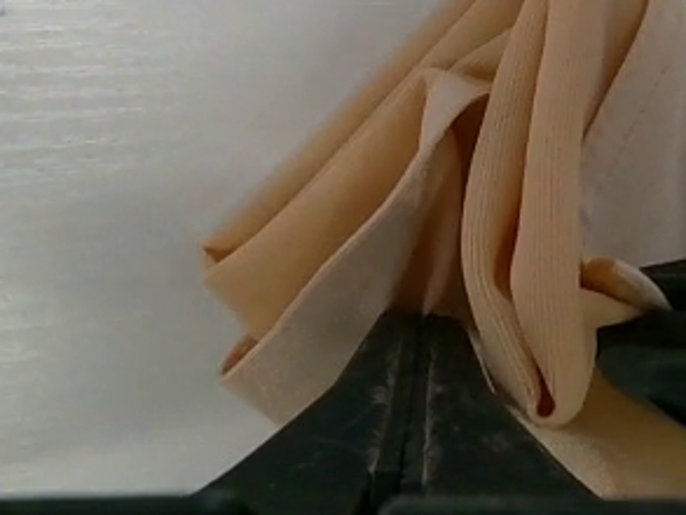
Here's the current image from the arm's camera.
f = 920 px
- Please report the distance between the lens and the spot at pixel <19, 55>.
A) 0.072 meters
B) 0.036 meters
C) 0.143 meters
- C)
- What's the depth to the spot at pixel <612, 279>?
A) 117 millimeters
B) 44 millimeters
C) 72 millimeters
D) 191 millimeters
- A)
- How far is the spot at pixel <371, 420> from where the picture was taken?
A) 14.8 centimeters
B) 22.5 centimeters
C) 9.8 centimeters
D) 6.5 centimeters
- C)
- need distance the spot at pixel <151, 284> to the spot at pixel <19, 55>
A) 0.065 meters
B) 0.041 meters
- B)
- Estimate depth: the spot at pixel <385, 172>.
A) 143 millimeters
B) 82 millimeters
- A)
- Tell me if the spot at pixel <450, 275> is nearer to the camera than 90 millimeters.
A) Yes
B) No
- B)
